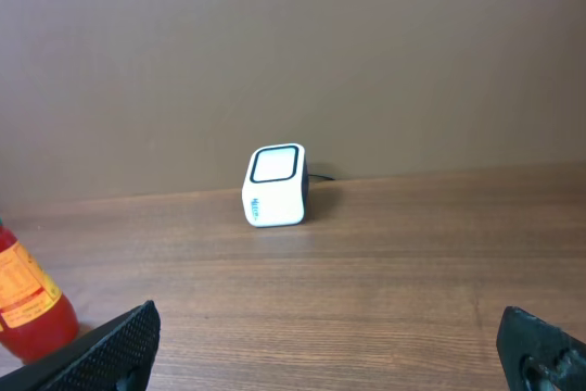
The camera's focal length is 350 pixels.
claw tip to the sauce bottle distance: 38 cm
